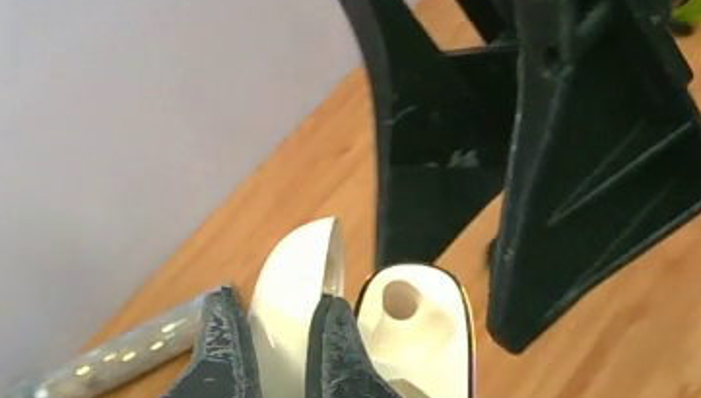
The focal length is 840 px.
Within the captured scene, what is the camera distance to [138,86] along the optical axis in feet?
2.54

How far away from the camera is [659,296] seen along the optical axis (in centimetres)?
58.7

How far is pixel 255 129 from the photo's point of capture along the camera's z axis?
0.88m

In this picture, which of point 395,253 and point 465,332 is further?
point 395,253

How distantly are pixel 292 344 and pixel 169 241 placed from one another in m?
0.74

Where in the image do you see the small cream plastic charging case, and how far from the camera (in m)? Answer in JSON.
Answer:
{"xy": [424, 342], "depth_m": 0.157}

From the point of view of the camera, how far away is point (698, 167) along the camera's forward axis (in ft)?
0.80

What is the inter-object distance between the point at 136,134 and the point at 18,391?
0.26m

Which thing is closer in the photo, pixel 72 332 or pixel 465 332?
pixel 465 332

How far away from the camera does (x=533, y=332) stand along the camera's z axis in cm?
23.6

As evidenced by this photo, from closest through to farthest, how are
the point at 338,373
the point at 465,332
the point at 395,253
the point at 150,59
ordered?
the point at 338,373 < the point at 465,332 < the point at 395,253 < the point at 150,59

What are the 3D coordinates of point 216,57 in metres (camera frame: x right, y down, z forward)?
(-0.134, -0.140, 0.826)

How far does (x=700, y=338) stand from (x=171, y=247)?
50.1 centimetres

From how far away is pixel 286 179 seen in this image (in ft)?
2.80

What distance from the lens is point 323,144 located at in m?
0.87

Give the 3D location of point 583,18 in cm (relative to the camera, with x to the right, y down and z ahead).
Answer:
(5.9, -4.6, 22.1)

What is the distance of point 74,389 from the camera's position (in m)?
0.71

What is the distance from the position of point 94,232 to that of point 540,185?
24.52 inches
